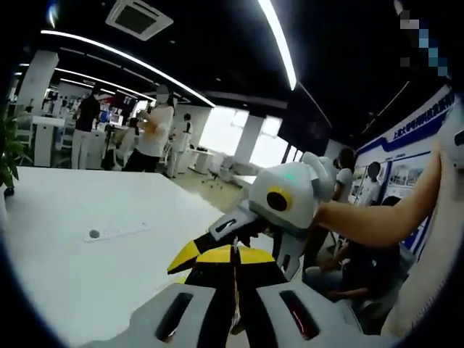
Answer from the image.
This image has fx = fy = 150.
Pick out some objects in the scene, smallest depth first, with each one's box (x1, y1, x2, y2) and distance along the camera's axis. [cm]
white office chair: [112, 128, 138, 171]; 199.4 cm
white desk: [233, 175, 257, 190]; 228.9 cm
blue white wall poster: [349, 166, 367, 204]; 286.1 cm
white office chair: [155, 141, 173, 173]; 333.1 cm
white office chair: [202, 157, 234, 189]; 480.7 cm
white desk: [189, 149, 215, 174]; 488.4 cm

